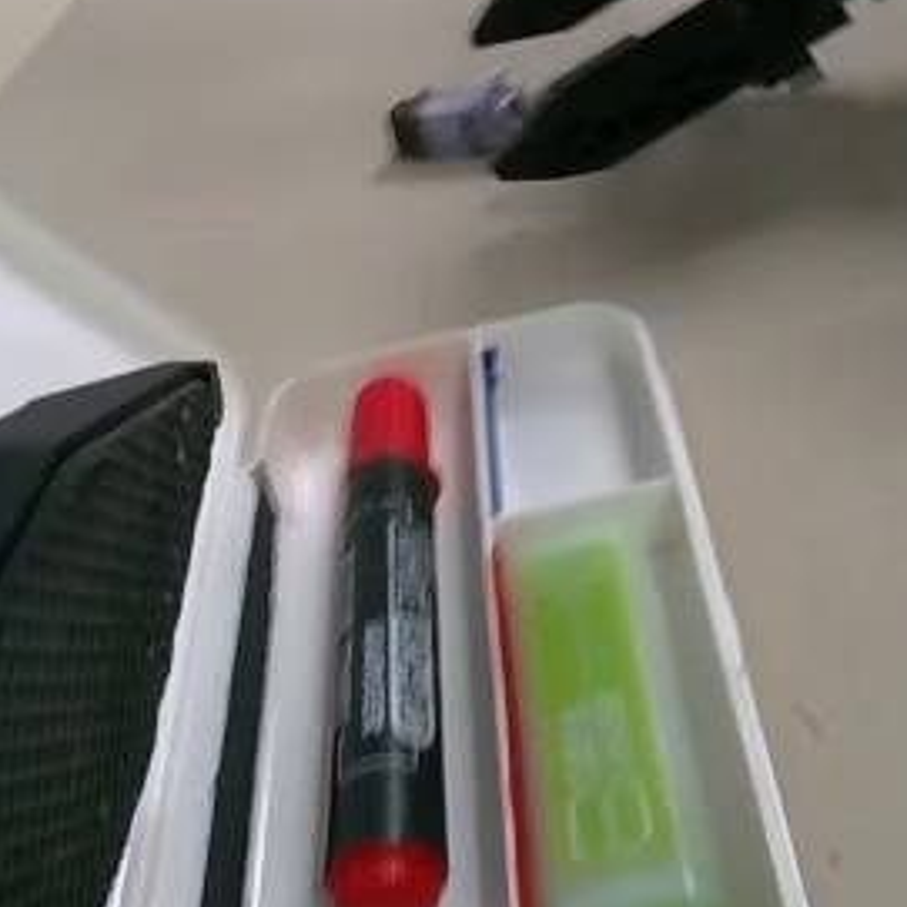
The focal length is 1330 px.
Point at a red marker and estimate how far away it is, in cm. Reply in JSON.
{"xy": [386, 858], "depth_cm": 19.8}
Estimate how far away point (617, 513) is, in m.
0.253
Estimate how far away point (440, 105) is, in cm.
39.5
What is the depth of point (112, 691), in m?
0.080
